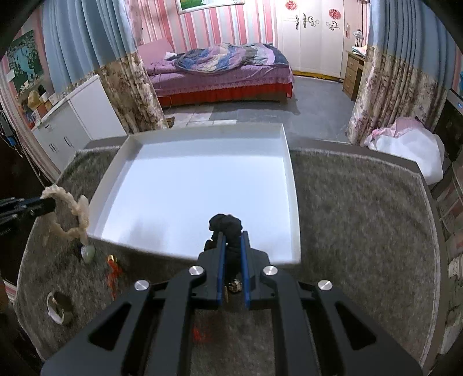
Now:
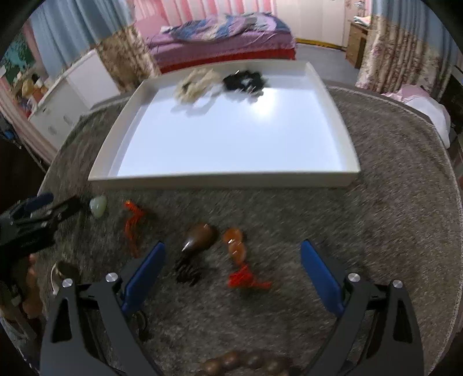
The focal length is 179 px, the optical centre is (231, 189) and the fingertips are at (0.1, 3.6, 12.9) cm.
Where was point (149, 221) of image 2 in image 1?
[126, 277]
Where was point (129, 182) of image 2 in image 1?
[111, 244]
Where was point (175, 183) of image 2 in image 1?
[145, 254]
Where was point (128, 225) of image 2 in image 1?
[110, 277]
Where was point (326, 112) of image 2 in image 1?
[289, 191]
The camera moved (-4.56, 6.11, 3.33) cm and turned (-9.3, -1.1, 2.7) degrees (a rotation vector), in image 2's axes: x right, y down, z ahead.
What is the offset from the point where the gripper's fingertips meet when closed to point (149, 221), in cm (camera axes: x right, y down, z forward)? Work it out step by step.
Same point in image 1: (126, 277)
Lens distortion: too large to triangulate
Depth by eye ≈ 18.5 cm
Right of the camera ≈ -9.3 cm
Down from the camera ≈ 3.6 cm
Offset = (right, down, depth) − fingertips = (-9.3, 3.6, 18.5) − (0.1, 3.6, 12.9) = (-9.4, 0.0, 5.6) cm
If I closed now, would that point be between the fingertips? no
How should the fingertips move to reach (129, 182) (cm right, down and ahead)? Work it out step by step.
Same point in image 1: (111, 244)
Lens distortion: too large to triangulate
Depth by eye ≈ 18.9 cm
Right of the camera ≈ -12.2 cm
Down from the camera ≈ -0.8 cm
Offset = (right, down, depth) − fingertips = (-12.2, -0.8, 18.9) − (0.1, 3.6, 12.9) = (-12.3, -4.4, 6.0) cm
If I closed now, would that point be between the fingertips? no
